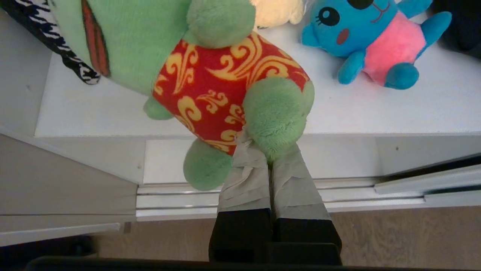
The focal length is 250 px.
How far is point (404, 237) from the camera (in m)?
0.84
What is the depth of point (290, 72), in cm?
11.3
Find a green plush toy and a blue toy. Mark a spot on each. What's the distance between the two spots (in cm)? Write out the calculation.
Green plush toy: pixel (177, 49), depth ≈ 11.7 cm
Blue toy: pixel (365, 31), depth ≈ 31.3 cm
Gap in the image plane ≈ 21.0 cm
Depth gap = 31.3 − 11.7 = 19.6 cm
Total distance = √(gap in the image plane² + depth gap²) = √(21.0² + 19.6²) = 28.7 cm
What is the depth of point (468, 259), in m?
0.84
